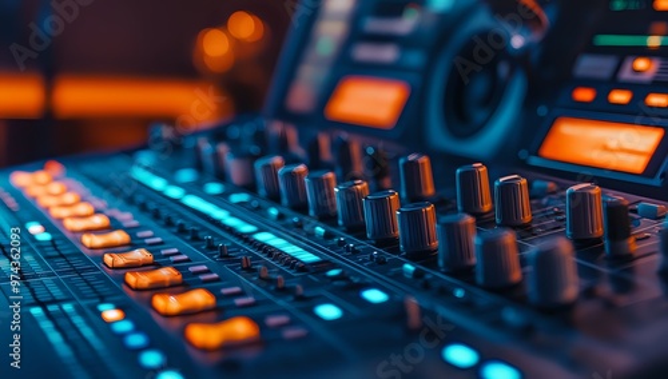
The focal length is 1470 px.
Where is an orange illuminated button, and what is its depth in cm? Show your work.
Position in the image: (222, 332)
Edges: (186, 336), (258, 330)
Span in pixels = sqrt((258 - 186)**2 + (336 - 330)**2) = 72 px
Real span ~ 2.0 cm
Depth = focal length * real span / span in pixels = 1470 * 2.0 / 72 = 40.8 cm
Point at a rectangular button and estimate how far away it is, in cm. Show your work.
Position in the image: (154, 278)
Edges: (126, 280), (182, 276)
Span in pixels = sqrt((182 - 126)**2 + (280 - 276)**2) = 56 px
Real span ~ 1.8 cm
Depth = focal length * real span / span in pixels = 1470 * 1.8 / 56 = 47.2 cm
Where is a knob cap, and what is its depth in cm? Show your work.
Position in the image: (553, 274)
Edges: (551, 307), (555, 238)
Span in pixels = sqrt((555 - 551)**2 + (307 - 238)**2) = 69 px
Real span ~ 2.0 cm
Depth = focal length * real span / span in pixels = 1470 * 2.0 / 69 = 42.6 cm
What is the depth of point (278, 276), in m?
0.464
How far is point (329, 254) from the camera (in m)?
0.492
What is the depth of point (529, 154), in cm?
57.6
